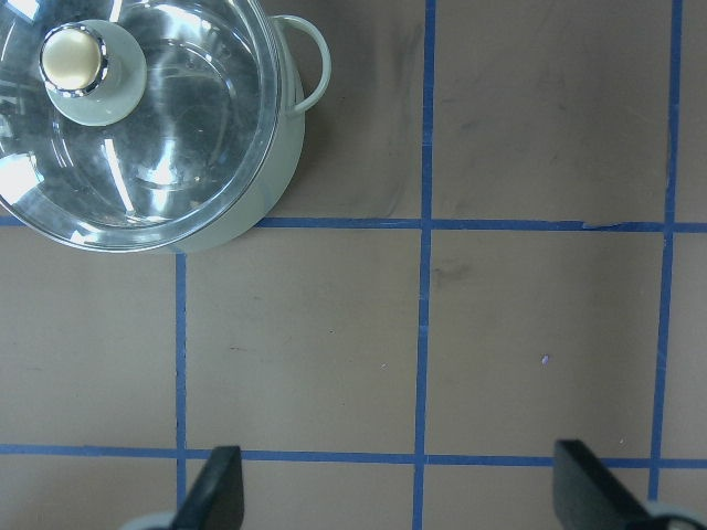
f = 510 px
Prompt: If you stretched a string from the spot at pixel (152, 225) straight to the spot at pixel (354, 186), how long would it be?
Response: Approximately 19.6 centimeters.

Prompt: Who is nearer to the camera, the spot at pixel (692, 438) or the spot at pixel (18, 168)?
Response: The spot at pixel (18, 168).

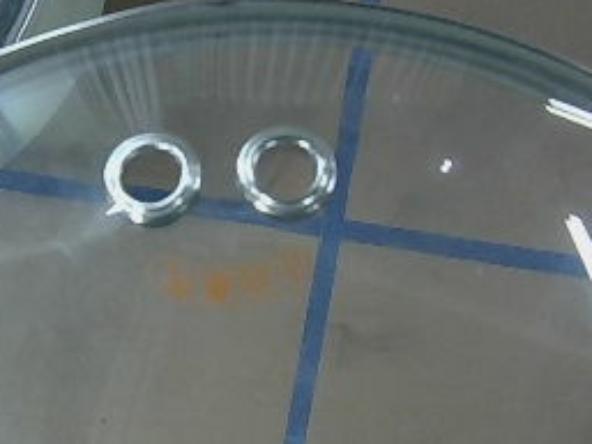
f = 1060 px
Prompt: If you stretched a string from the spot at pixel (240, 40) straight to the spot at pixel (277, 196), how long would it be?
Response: Approximately 5.5 centimeters.

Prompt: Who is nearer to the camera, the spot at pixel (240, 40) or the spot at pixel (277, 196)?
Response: The spot at pixel (240, 40).

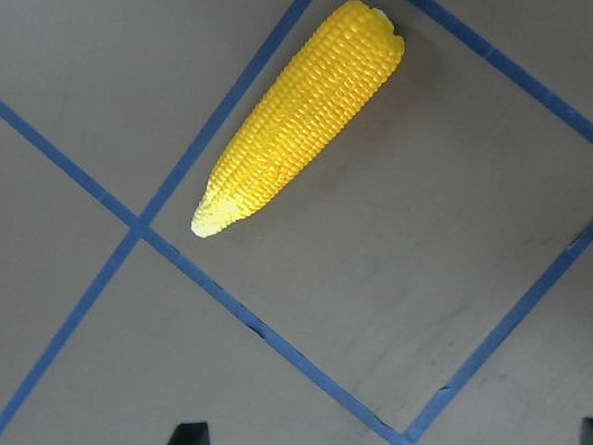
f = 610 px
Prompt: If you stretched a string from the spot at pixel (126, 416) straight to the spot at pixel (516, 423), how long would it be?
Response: Approximately 27.8 centimeters.

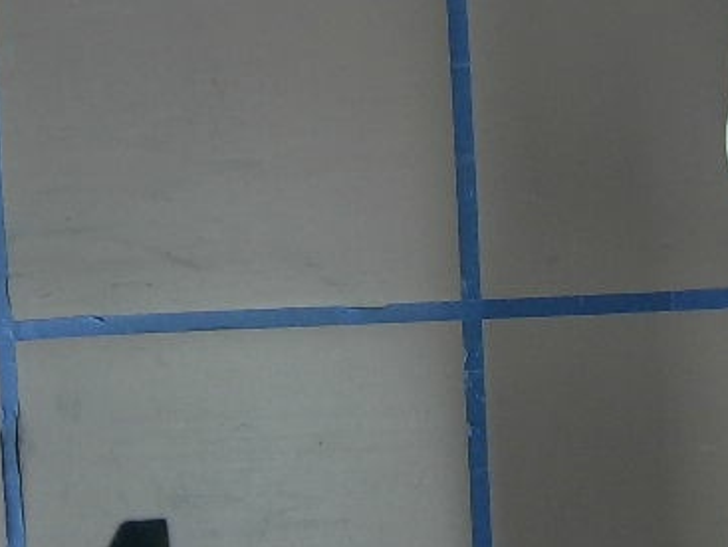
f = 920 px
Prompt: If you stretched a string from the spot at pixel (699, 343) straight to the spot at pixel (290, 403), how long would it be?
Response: Approximately 20.4 centimeters.

